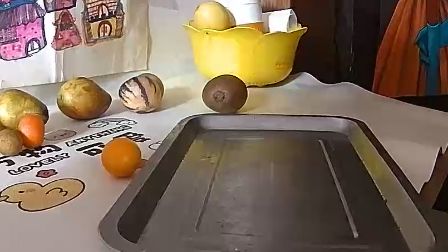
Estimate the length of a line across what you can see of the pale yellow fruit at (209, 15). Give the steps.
Physical span ≈ 5.9 cm
Opposite edges: (194, 14), (233, 17)
Span in pixels = √((233 − 194)² + (17 − 14)²) = 39 px
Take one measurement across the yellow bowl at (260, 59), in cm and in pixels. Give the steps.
Physical span ≈ 16.3 cm
Opposite edges: (193, 54), (293, 56)
Span in pixels = √((293 − 193)² + (56 − 54)²) = 100 px
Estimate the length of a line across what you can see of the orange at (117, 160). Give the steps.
Physical span ≈ 3.2 cm
Opposite edges: (107, 171), (135, 143)
Span in pixels = √((135 − 107)² + (171 − 143)²) = 40 px
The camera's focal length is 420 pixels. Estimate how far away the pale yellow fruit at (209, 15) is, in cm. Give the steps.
Distance = focal length × physical span / span in pixels = 420 × 5.9 / 39 = 63.5 cm
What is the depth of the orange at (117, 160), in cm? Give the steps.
Distance = focal length × physical span / span in pixels = 420 × 3.2 / 40 = 33.6 cm
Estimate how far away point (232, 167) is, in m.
0.358
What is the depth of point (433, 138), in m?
0.437
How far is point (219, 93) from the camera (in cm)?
50.4
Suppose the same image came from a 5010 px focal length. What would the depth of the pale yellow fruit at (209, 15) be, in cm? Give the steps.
Distance = focal length × physical span / span in pixels = 5010 × 5.9 / 39 = 757.9 cm
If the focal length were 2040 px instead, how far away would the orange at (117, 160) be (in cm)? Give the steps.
Distance = focal length × physical span / span in pixels = 2040 × 3.2 / 40 = 163.2 cm
